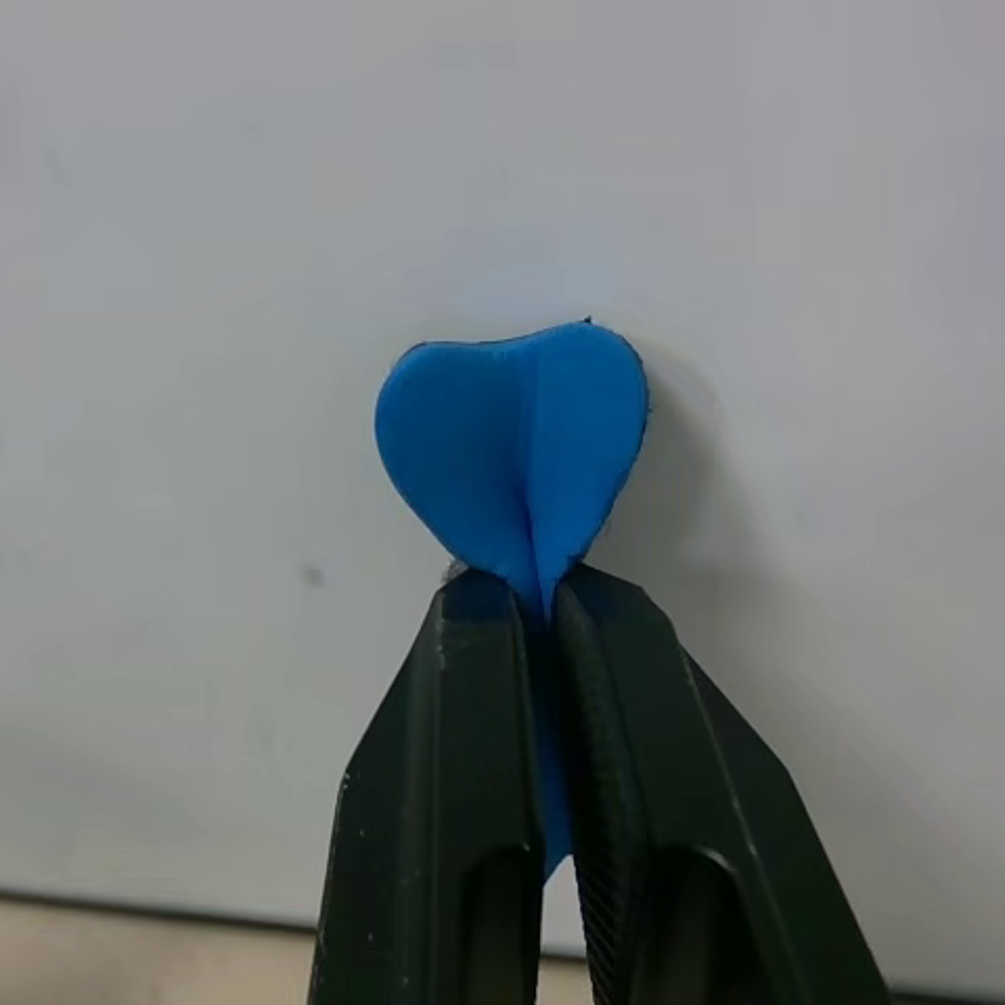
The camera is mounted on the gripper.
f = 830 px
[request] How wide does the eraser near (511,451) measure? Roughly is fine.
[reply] The eraser near (511,451) measures 3 cm across.
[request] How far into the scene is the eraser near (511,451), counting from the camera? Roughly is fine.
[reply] The eraser near (511,451) sits 9 cm from the camera.
